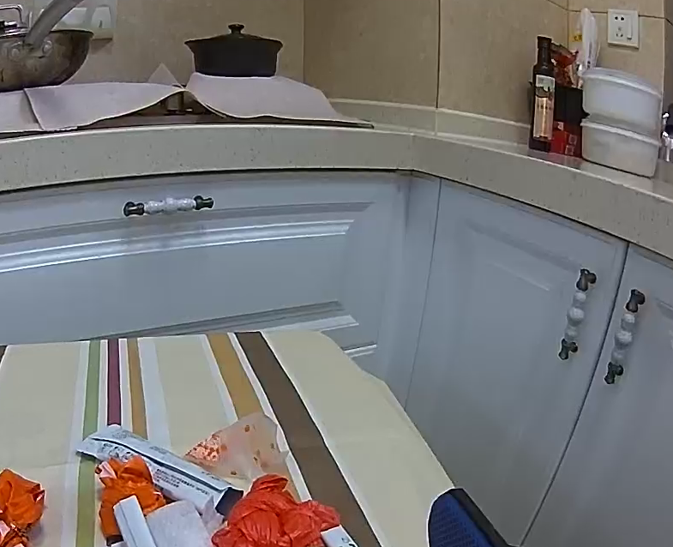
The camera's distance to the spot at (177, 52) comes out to 45 inches.
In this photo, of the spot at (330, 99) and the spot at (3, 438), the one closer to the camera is the spot at (3, 438).
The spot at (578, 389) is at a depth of 25 inches.
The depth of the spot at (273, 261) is 31 inches.
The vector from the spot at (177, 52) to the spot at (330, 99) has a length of 15 inches.
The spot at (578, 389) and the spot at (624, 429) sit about 3 inches from each other.
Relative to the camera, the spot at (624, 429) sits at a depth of 23 inches.
